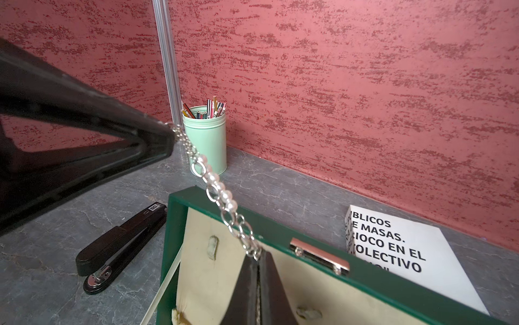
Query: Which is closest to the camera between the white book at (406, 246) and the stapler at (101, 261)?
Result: The stapler, I think.
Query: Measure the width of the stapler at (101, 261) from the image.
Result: Close to 6 cm.
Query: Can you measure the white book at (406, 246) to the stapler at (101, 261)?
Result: About 48 cm apart.
